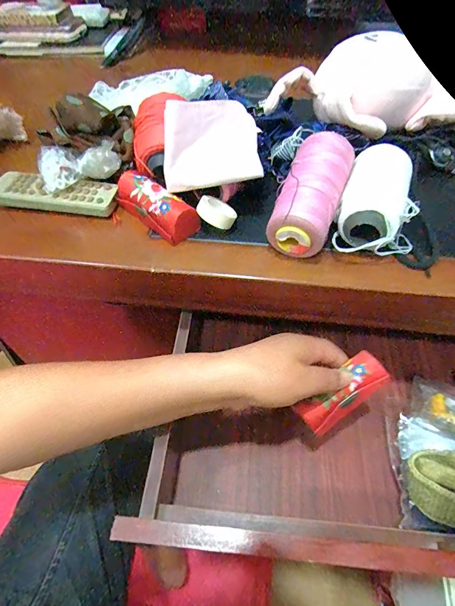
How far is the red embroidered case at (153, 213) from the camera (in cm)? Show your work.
Edges: (118, 179), (195, 233)
True size: about 8.7 cm
Size in pixels = sqrt((195 - 118)^2 + (233 - 179)^2) = 94 px
Focal length: about 340 px
Distance from the camera = focal length * true size / size in pixels = 340 * 8.7 / 94 = 31.5 cm
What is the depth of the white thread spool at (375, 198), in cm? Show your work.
Edges: (377, 144), (377, 252)
True size: about 9.7 cm
Size in pixels = 252 - 144 = 108 px
Distance from the camera = focal length * true size / size in pixels = 340 * 9.7 / 108 = 30.5 cm
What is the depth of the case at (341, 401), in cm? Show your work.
Edges: (305, 424), (379, 361)
True size: about 9.3 cm
Size in pixels = sqrt((379 - 305)^2 + (424 - 361)^2) = 97 px
Distance from the camera = focal length * true size / size in pixels = 340 * 9.3 / 97 = 32.6 cm
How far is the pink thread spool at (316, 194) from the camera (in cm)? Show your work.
Edges: (332, 131), (288, 256)
True size: about 11.4 cm
Size in pixels = sqrt((332 - 288)^2 + (256 - 131)^2) = 133 px
Distance from the camera = focal length * true size / size in pixels = 340 * 11.4 / 133 = 29.1 cm
